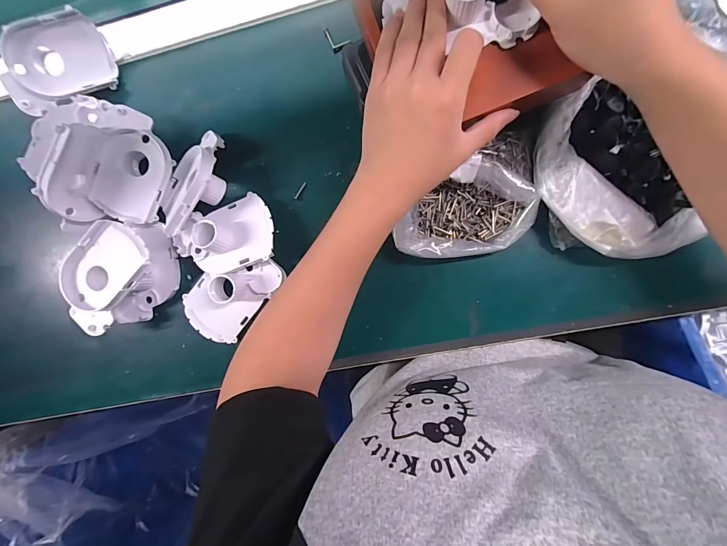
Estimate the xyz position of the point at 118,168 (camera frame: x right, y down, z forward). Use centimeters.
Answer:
(-23.0, -9.8, 32.0)

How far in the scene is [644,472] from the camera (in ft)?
0.607

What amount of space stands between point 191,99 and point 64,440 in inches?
21.27

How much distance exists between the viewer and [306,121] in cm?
33.6

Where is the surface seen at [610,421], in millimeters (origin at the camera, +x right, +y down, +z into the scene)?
(154, 93, 213)

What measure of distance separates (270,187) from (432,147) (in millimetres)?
173

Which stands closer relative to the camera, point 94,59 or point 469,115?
point 469,115

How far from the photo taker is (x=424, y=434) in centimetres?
22.6

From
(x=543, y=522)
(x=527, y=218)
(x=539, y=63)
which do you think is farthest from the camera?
(x=527, y=218)

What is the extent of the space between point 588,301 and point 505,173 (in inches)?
5.54

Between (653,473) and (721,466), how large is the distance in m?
0.029

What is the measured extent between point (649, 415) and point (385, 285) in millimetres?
208

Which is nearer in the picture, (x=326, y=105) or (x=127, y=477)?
(x=326, y=105)

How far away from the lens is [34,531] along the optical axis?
0.549 meters

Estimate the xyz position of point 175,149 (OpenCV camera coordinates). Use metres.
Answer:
(-0.184, -0.120, 0.333)

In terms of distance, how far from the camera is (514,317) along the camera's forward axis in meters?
0.317

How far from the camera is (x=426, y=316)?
327 mm

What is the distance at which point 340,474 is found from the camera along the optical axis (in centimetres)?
21.3

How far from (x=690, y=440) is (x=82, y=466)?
2.987 feet

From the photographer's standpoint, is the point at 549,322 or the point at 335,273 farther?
the point at 549,322

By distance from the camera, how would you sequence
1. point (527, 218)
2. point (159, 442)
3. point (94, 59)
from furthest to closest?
1. point (159, 442)
2. point (94, 59)
3. point (527, 218)

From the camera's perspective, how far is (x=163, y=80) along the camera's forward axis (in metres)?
0.348

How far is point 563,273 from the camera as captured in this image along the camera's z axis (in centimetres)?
31.3
